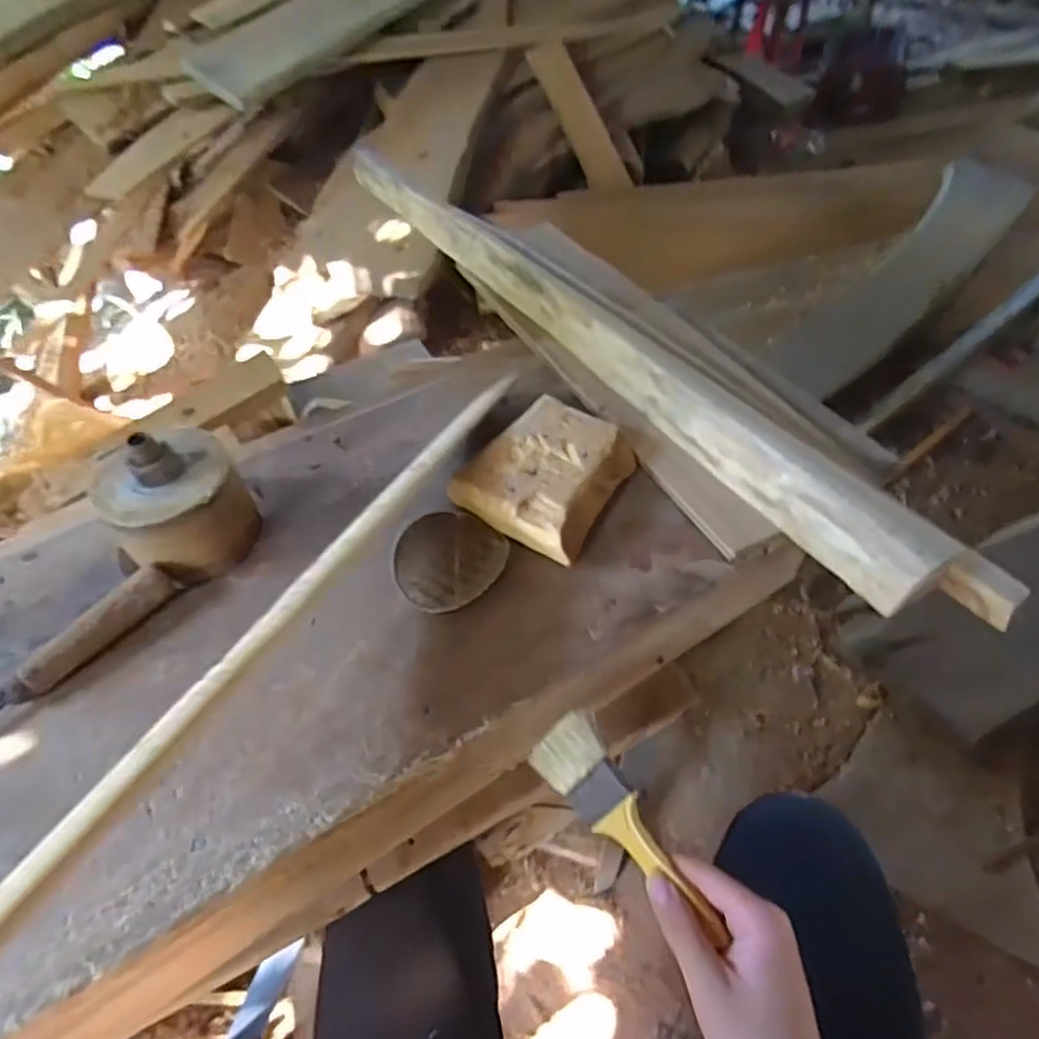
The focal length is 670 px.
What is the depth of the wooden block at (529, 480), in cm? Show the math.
Edge pixels: (585, 412), (504, 536)
Physical size across the line of sight ~ 12.3 cm
Size in the image = sqrt((585 - 504)**2 + (536 - 412)**2) = 148 px
Depth = focal length * physical size / size in the image = 670 * 12.3 / 148 = 55.7 cm
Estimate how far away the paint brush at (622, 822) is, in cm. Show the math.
Edge pixels: (548, 732), (731, 939)
Physical size across the line of sight ~ 18.0 cm
Size in the image = sqrt((731 - 548)**2 + (939 - 732)**2) = 276 px
Depth = focal length * physical size / size in the image = 670 * 18.0 / 276 = 43.7 cm
